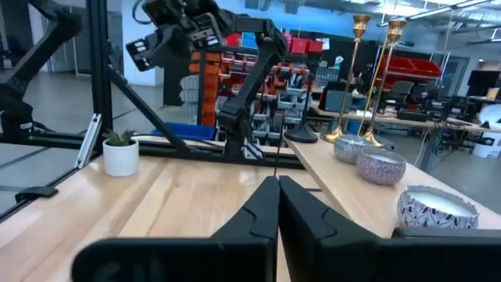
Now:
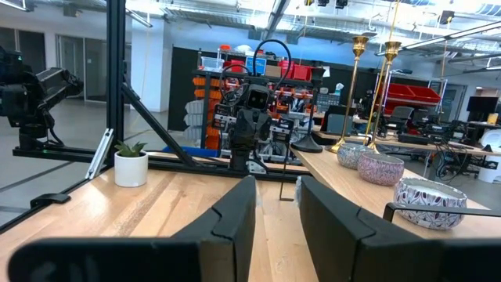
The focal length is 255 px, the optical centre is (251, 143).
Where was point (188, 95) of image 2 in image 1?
[183, 70]
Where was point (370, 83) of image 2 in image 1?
[371, 56]
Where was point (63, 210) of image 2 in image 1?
[50, 205]
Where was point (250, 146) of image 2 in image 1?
[245, 133]
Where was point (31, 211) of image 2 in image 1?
[17, 207]
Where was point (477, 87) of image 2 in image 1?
[479, 59]
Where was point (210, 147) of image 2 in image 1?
[206, 124]
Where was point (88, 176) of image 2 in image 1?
[76, 165]
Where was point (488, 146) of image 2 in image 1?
[486, 123]
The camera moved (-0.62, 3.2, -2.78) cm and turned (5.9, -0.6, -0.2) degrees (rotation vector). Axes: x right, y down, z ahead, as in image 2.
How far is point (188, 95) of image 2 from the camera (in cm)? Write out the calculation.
In image 1: (183, 70)
Lens distortion: small
Without the rotation = (183, 70) rotated by (-5.9, 0.6, 0.2) degrees = (188, 98)
Disparity in y = 98 - 95 = 3 px, too small to triangulate
Depth by eye ≈ 480.3 cm
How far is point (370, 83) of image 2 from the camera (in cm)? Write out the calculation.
In image 1: (371, 56)
Lens distortion: small
Without the rotation = (371, 56) rotated by (-5.9, 0.6, 0.2) degrees = (371, 84)
Disparity in x = 371 - 370 = 1 px, too small to triangulate
Depth by eye ≈ 449.9 cm
